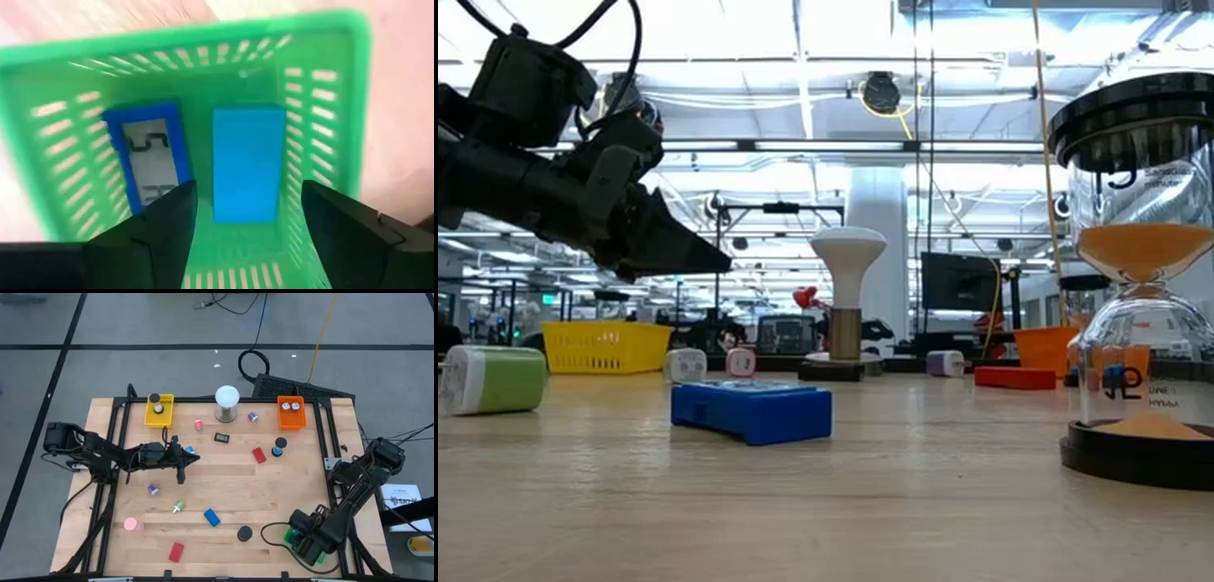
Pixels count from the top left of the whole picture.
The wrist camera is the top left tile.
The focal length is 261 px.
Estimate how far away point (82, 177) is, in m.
0.12
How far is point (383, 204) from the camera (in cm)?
17.3
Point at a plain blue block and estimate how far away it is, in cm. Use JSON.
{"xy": [246, 164], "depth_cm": 12.8}
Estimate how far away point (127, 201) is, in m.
0.15
